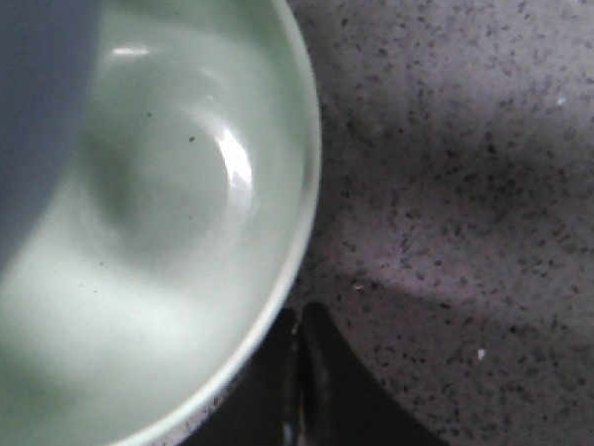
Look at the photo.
The distance between the camera and point (435,126) comes out to 6 inches.
Measured from the camera, point (427,357) is 5 inches away.
The camera depth at point (3,284) is 6 inches.
The distance between the lens and point (558,319) is 5 inches.
Point (318,393) appears at a camera distance of 3 inches.
Point (541,423) sits 5 inches from the camera.
